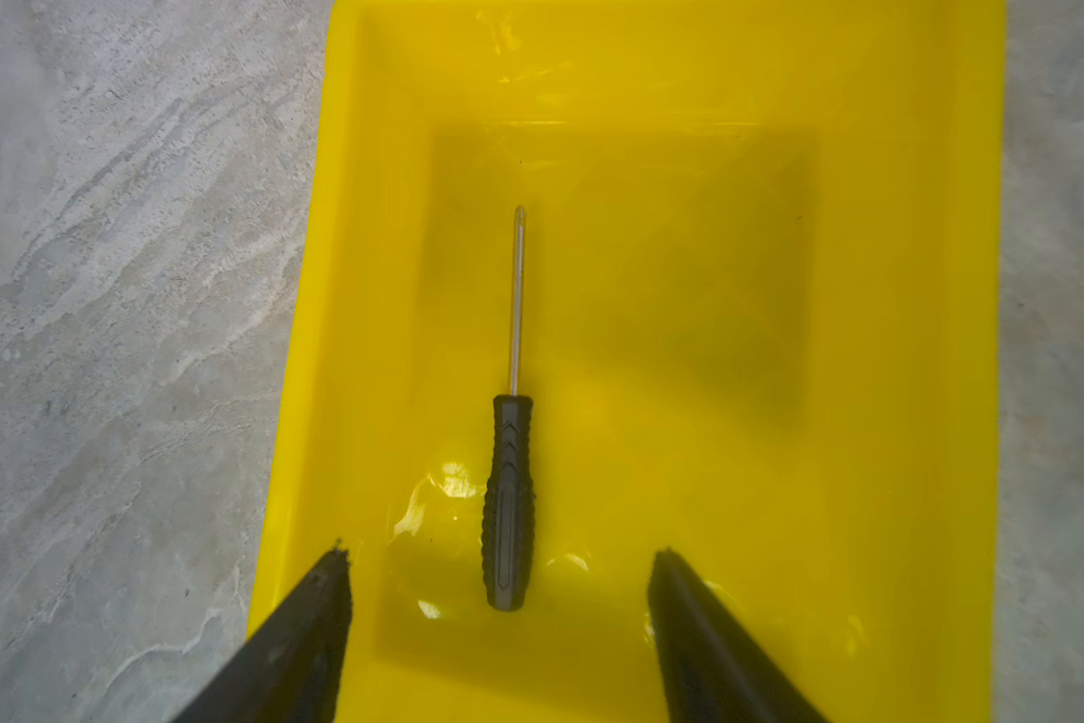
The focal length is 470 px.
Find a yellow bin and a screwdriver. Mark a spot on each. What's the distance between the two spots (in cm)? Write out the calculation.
Yellow bin: pixel (728, 110), depth ≈ 16.8 cm
Screwdriver: pixel (510, 497), depth ≈ 17.6 cm
Difference in the image plane ≈ 15.4 cm
Depth difference = 17.6 − 16.8 = 0.8 cm
Straight-line distance = √(difference in the image plane² + depth difference²) = √(15.4² + 0.8²) = 15.4 cm
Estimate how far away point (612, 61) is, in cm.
15.2
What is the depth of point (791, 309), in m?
0.176
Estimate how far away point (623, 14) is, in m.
0.135
